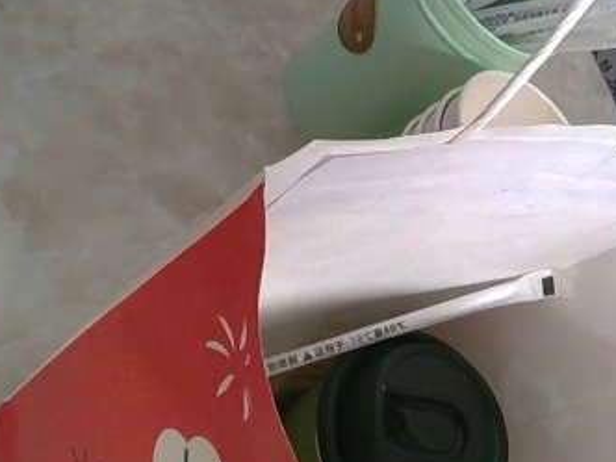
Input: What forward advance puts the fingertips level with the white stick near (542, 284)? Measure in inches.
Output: 7.5 inches
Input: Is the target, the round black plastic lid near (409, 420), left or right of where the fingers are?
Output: Right
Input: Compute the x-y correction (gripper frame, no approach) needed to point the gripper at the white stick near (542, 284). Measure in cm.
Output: 10.7 centimetres to the right, 11.2 centimetres down
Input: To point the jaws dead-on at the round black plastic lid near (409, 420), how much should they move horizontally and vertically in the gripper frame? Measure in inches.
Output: 1.8 inches to the right, 5.7 inches down
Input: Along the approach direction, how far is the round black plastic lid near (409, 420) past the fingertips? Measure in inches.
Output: 5.8 inches
